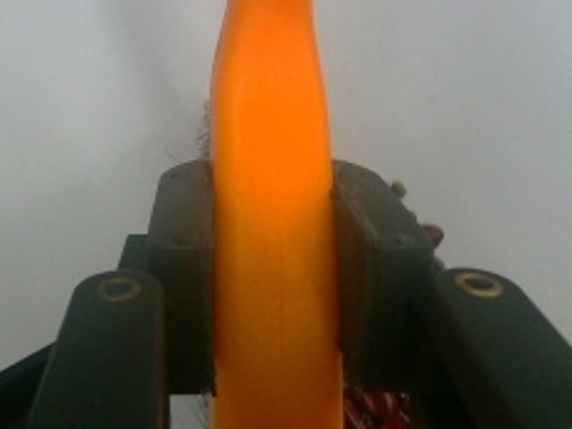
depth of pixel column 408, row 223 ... 3.3 in
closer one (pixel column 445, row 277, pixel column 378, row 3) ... pixel column 445, row 277
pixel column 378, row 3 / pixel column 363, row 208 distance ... 5.6 in
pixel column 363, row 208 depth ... 3.4 in
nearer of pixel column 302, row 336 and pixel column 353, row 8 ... pixel column 302, row 336
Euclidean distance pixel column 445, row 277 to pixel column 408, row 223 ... 0.4 in
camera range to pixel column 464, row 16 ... 8.2 in
